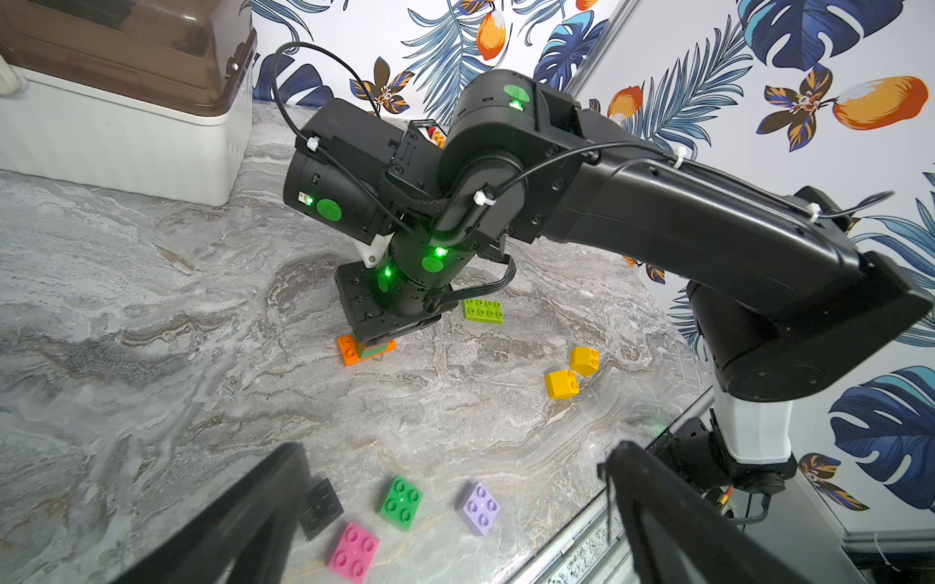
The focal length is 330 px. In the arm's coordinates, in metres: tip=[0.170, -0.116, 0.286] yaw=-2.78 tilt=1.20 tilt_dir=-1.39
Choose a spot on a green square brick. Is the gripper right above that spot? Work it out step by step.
Green square brick: at (404, 497)
Where the gripper would land: (330, 531)
Offset right in the picture ≈ 0.060 m
Offset up in the picture ≈ 0.025 m
Picture right, in the arm's axes = (cos(yaw), sin(yaw)) = (cos(-2.78), sin(-2.78)) = (-0.935, -0.354)
Picture up, in the arm's axes = (-sin(yaw), cos(yaw)) = (0.354, -0.935)
Move = offset right × picture right + offset up × picture up = 0.060 × (-0.935, -0.354) + 0.025 × (0.354, -0.935) = (-0.047, -0.045) m
Target = tip + move = (0.170, -0.116) + (-0.047, -0.045) = (0.123, -0.161) m
Length of the move = √((-0.047)² + (-0.045)²) = 0.065 m
Lined up (within 0.02 m)? 0.065 ≥ 0.02, so no
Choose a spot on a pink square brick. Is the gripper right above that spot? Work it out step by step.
Pink square brick: at (352, 560)
Where the gripper would land: (330, 531)
Offset right in the picture ≈ 0.020 m
Offset up in the picture ≈ -0.019 m
Picture right, in the arm's axes = (cos(yaw), sin(yaw)) = (cos(-2.78), sin(-2.78)) = (-0.935, -0.354)
Picture up, in the arm's axes = (-sin(yaw), cos(yaw)) = (0.354, -0.935)
Move = offset right × picture right + offset up × picture up = 0.020 × (-0.935, -0.354) + (-0.019) × (0.354, -0.935) = (-0.025, 0.011) m
Target = tip + move = (0.170, -0.116) + (-0.025, 0.011) = (0.145, -0.105) m
Length of the move = √((-0.025)² + 0.011²) = 0.027 m
Lined up (within 0.02 m)? 0.027 ≥ 0.02, so no
